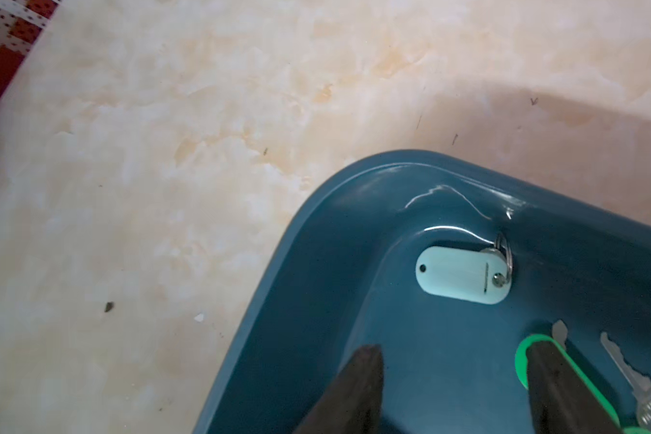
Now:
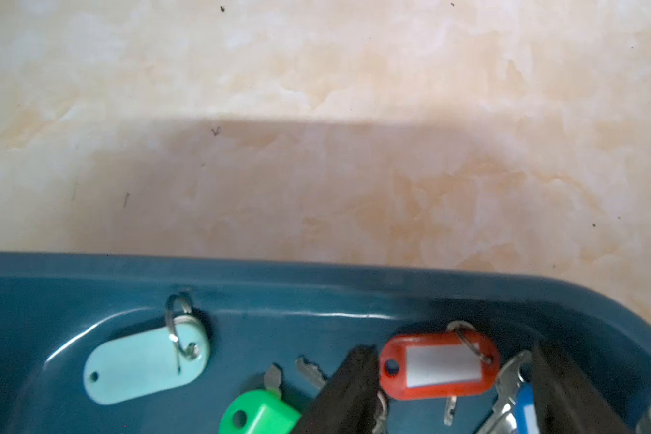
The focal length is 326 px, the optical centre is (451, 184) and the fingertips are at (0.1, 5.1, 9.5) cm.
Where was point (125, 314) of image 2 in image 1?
[448, 229]
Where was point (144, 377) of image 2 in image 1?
[458, 284]
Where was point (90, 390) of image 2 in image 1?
[418, 277]
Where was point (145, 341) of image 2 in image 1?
[463, 257]
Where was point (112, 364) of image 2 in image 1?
[436, 264]
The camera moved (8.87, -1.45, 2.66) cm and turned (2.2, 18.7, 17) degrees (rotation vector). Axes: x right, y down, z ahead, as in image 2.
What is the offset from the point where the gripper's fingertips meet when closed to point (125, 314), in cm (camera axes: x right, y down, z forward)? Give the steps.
In image 1: (448, 229)
Lens distortion: small
With the camera's turn undone = (448, 229) rotated by (-2.2, -18.7, -17) degrees = (355, 260)
Shift in x = 355 - 125 = 230 px
Pixels from centre = 355 - 451 = -96 px
Depth = (focal length * move right - pixels from centre * move ahead) / shift = (326 * 8.87 - (-96) * 2.66) / 230 = (2891.62 - (-255.36)) / 230 = 3146.98 / 230 = 13.7 cm
Right of the camera ~ -13.8 cm
Down from the camera ~ 5.1 cm
From the fingertips = (right, down, depth) - fingertips = (-13.8, 5.1, 13.7) - (0.1, 5.1, 9.5) = (-13.9, 0.0, 4.2) cm
Is that point where the fingertips would close? no
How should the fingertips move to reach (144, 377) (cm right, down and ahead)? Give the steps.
In image 1: (458, 284)
Lens distortion: small
With the camera's turn undone = (458, 284) rotated by (-2.2, -18.7, -17) degrees = (383, 311)
Shift in x = 383 - 144 = 239 px
Pixels from centre = 383 - 451 = -68 px
Depth = (focal length * move right - pixels from centre * move ahead) / shift = (326 * 8.87 - (-68) * 2.66) / 239 = (2891.62 - (-180.88)) / 239 = 3072.5 / 239 = 12.9 cm
Right of the camera ~ -12.2 cm
Down from the camera ~ 7.2 cm
From the fingertips = (right, down, depth) - fingertips = (-12.2, 7.2, 12.9) - (0.1, 5.1, 9.5) = (-12.3, 2.1, 3.4) cm
Is that point where the fingertips would close? no
